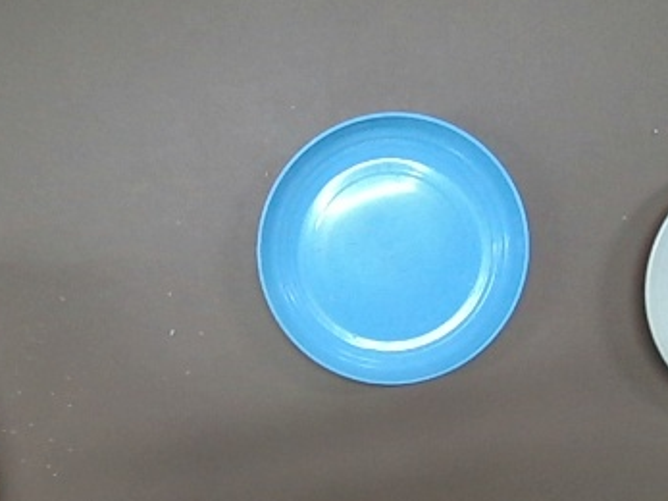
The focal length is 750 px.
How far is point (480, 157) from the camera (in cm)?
53.7
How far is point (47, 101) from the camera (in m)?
0.568
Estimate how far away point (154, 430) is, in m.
0.596
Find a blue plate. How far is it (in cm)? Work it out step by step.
Location: (391, 237)
Endpoints: (258, 249), (528, 249)
Size in pixels = 528 − 258 = 270 px
Physical size ≈ 19.7 cm
Distance from the camera = focal length × physical size / size in pixels = 750 × 19.7 / 270 = 54.7 cm
